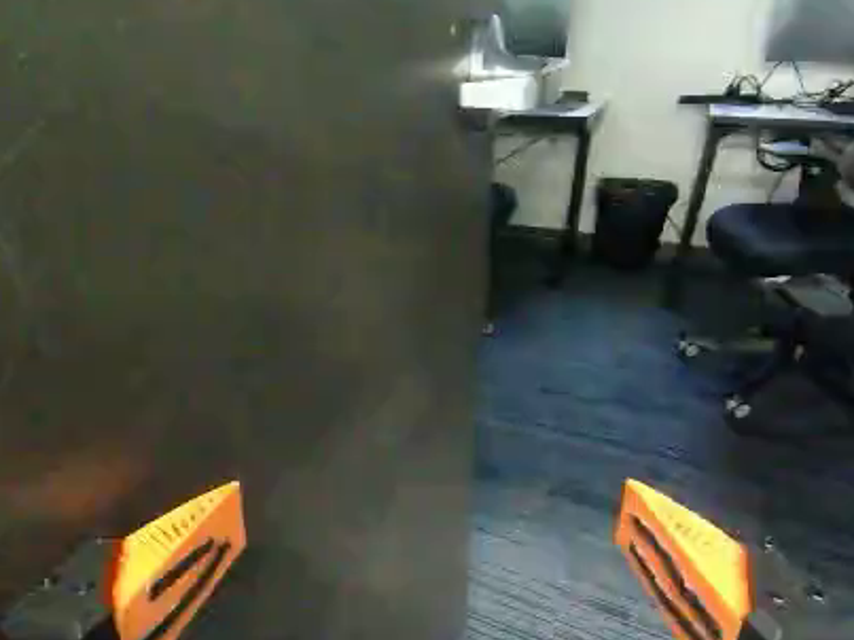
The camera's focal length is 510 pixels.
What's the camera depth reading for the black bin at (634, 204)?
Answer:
Around 239 centimetres.
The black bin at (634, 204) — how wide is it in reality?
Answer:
Around 33 centimetres.
